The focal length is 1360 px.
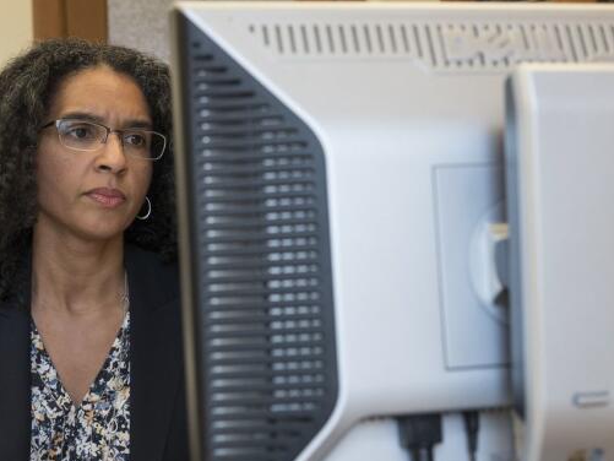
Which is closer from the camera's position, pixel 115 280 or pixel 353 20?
pixel 353 20

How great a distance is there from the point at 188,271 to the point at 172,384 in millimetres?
854

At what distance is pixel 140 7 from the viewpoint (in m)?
3.96

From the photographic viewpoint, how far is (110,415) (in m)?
1.78

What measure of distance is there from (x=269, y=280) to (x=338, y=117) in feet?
0.40

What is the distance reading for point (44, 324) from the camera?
71.9 inches

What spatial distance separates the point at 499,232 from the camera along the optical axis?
958 mm

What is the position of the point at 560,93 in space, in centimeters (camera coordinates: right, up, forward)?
(17, 9, 90)

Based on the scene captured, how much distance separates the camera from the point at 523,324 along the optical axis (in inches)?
35.8

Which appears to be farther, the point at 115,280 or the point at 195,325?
the point at 115,280

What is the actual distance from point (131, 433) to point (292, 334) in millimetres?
858

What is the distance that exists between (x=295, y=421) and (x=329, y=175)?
6.7 inches

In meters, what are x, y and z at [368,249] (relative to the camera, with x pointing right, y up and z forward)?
(0.04, -0.01, 0.93)

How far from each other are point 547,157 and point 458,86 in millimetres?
107

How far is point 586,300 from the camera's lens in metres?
0.90

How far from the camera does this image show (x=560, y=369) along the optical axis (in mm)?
897

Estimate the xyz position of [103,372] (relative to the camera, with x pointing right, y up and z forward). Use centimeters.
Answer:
(-27, -19, 181)

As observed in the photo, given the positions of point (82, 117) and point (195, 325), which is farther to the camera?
point (82, 117)

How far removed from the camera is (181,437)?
5.71ft

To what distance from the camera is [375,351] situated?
932 millimetres

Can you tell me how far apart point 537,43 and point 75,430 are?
99 cm
